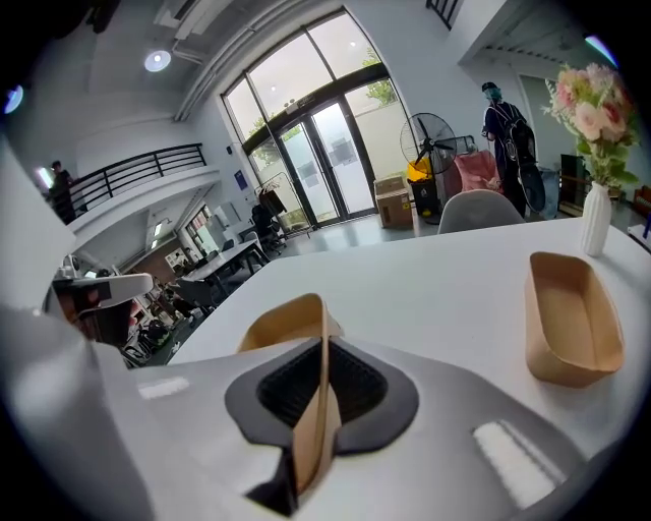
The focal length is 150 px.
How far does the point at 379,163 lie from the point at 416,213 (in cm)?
116.7

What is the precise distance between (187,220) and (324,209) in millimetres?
5615

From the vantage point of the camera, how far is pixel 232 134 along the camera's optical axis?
9.205 feet

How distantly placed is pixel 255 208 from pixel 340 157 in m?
2.174

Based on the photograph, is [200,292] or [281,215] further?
[281,215]

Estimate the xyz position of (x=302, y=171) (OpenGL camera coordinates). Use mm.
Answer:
(-495, 1982, -3140)

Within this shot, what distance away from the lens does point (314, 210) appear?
11.811ft

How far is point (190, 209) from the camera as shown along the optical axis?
4402 mm

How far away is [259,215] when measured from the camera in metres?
3.364

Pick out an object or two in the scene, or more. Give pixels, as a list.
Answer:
- larger container (281, 320)

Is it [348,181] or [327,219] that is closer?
[348,181]

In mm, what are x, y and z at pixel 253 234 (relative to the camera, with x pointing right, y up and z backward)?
(-844, 304, -1720)

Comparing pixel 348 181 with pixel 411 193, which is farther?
pixel 348 181

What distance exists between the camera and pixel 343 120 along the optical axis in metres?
2.298

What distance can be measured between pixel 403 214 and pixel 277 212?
9.276 ft

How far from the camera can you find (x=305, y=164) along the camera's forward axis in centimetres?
302.4

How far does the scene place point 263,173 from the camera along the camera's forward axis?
3426mm

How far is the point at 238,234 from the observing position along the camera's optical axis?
12.971ft
